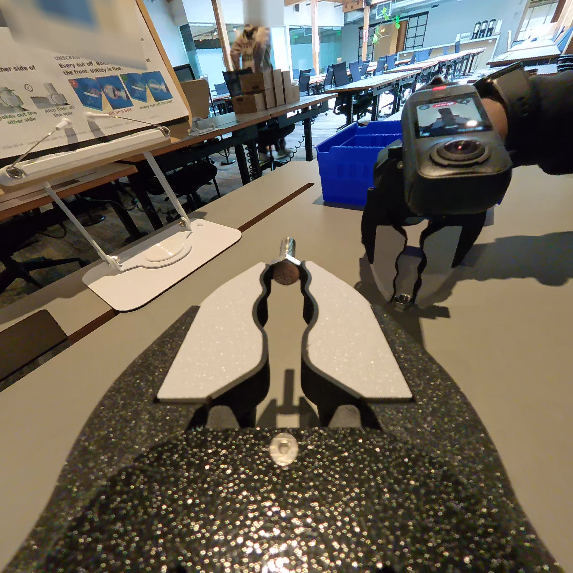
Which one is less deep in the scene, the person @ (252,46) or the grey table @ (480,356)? The grey table is nearer.
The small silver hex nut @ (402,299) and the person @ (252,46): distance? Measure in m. About 2.958 m.
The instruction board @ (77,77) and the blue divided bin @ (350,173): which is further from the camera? I think the blue divided bin.
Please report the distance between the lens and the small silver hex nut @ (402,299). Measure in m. 0.263 m from the camera.
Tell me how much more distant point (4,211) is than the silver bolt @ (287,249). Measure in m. Something like 0.891 m.
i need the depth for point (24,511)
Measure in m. Roughly 0.167 m from the viewpoint.
